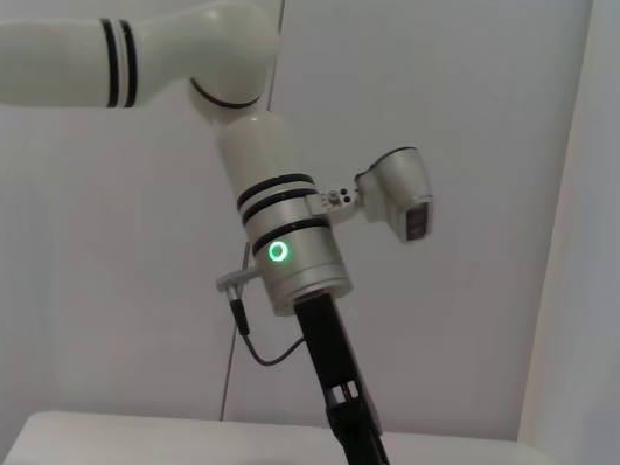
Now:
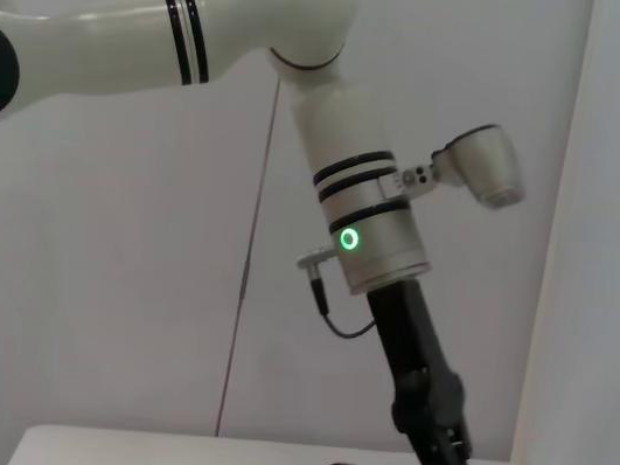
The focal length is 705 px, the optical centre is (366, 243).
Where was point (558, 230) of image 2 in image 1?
[564, 208]
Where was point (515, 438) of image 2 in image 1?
[521, 418]
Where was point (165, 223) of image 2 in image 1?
[163, 207]
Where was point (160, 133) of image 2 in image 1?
[156, 115]
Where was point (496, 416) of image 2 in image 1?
[502, 396]
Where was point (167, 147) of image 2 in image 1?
[164, 130]
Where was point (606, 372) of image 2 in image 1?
[613, 351]
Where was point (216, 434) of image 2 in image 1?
[221, 417]
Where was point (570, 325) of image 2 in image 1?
[576, 304]
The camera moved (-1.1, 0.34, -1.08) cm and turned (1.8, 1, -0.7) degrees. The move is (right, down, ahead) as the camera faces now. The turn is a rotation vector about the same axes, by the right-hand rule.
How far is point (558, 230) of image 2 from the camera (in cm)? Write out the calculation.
Match in image 1: (564, 208)
Lens distortion: small
Without the rotation = (564, 208) rotated by (-1.8, -1, 0.7) degrees = (551, 233)
Parallax in x = 551 - 558 = -7 px, too small to triangulate
Depth by eye ≈ 86.0 cm
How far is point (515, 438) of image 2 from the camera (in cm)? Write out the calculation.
Match in image 1: (521, 418)
Lens distortion: small
Without the rotation = (521, 418) rotated by (-1.8, -1, 0.7) degrees = (507, 443)
Parallax in x = 507 - 515 = -8 px, too small to triangulate
Depth by eye ≈ 88.0 cm
